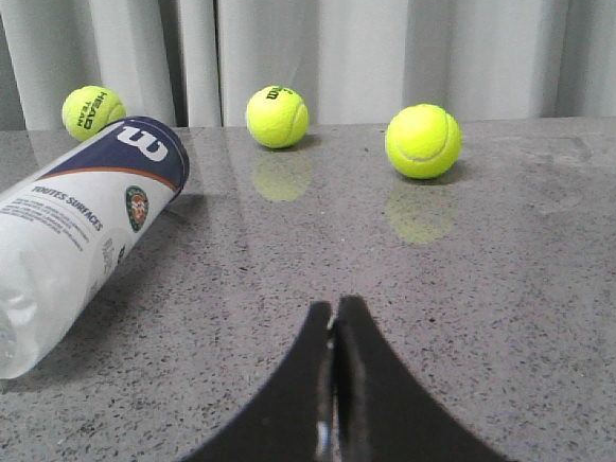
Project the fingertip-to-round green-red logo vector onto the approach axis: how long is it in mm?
Estimated 219 mm.
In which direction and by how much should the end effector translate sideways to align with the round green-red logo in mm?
132 mm left.
